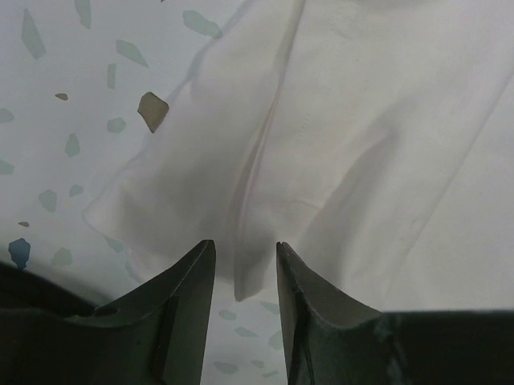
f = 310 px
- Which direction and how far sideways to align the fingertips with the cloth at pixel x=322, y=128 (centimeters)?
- right: 3.7 cm
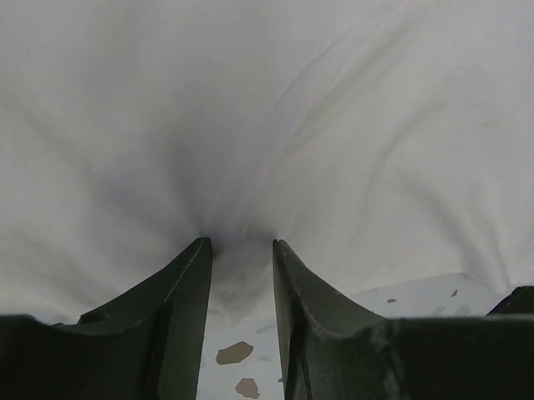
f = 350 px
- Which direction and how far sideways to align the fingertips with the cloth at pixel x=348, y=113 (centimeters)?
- right: 4.2 cm
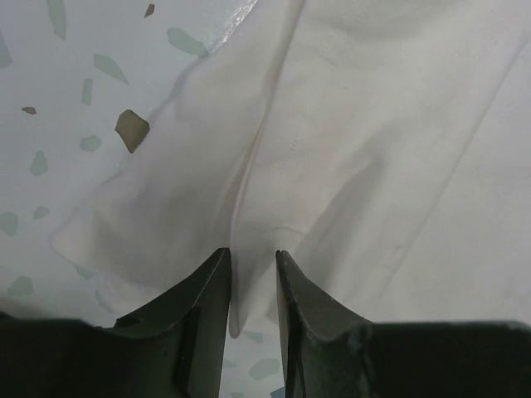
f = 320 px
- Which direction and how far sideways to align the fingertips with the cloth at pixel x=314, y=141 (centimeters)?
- right: 2.8 cm
